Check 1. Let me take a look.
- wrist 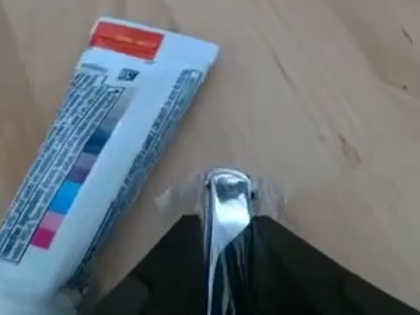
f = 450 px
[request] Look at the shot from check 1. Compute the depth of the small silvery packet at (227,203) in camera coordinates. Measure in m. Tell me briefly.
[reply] Around 0.097 m.
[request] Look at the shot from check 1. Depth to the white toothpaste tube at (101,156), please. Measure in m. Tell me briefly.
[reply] 0.090 m from the camera.
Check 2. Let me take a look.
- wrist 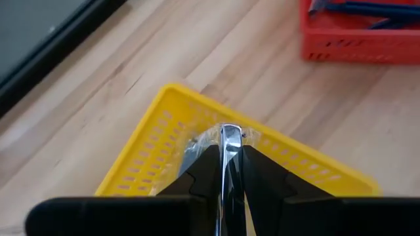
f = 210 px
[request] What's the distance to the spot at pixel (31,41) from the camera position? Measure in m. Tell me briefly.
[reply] The depth is 0.254 m.
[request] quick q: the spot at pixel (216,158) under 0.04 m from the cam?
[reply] No.
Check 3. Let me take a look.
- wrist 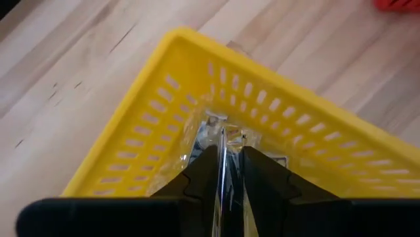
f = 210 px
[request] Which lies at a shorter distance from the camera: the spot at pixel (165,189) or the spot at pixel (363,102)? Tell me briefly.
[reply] The spot at pixel (165,189) is in front.
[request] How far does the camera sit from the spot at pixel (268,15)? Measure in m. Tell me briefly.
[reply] 0.147 m.
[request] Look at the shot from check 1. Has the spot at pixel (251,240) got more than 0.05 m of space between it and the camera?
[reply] Yes.
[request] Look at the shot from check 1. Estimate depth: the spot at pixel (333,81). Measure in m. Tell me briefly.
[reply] It's 0.114 m away.
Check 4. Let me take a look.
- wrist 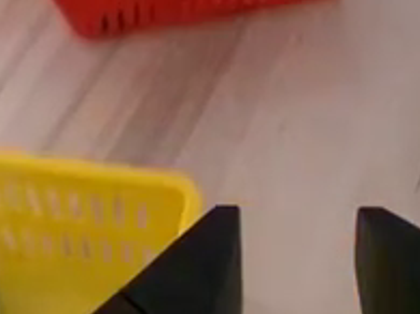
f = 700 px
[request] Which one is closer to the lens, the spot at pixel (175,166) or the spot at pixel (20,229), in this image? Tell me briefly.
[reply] The nearer one is the spot at pixel (20,229).
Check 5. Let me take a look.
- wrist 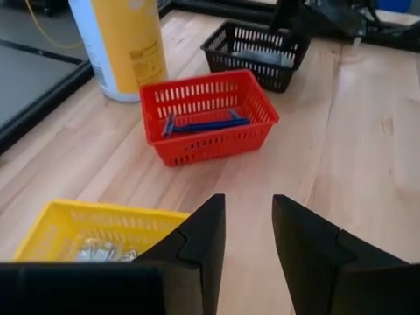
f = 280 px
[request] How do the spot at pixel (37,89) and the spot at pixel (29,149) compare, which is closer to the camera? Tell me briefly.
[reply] It's the spot at pixel (29,149).
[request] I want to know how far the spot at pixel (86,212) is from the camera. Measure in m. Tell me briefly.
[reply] Close to 0.261 m.
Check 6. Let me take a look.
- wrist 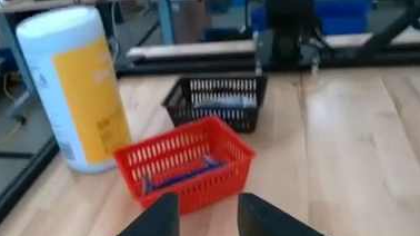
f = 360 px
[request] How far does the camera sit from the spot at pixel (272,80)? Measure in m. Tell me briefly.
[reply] Approximately 0.724 m.
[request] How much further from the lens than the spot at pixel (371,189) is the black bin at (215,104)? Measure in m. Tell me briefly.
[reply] Something like 0.134 m.
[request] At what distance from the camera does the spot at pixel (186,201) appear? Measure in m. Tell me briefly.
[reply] It's 0.412 m away.
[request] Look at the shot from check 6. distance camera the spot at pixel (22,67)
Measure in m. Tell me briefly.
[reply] 2.977 m.
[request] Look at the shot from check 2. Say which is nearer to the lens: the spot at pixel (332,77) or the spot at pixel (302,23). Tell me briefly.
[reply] The spot at pixel (302,23), it seems.
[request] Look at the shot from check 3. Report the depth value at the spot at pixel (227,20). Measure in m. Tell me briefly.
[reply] The camera is 0.150 m from the spot at pixel (227,20).
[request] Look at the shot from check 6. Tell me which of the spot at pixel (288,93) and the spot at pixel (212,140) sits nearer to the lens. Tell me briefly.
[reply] The spot at pixel (212,140) sits closer.
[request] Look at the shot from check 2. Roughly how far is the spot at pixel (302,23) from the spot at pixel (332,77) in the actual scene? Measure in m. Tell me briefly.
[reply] Close to 0.072 m.
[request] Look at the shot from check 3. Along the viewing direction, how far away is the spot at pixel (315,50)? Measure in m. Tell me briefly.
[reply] 0.139 m from the camera.
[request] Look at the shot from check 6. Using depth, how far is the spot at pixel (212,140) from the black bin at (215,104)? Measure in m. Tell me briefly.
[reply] About 0.079 m.
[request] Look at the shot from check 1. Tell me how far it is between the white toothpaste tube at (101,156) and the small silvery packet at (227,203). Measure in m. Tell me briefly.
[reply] That's roughly 0.028 m.
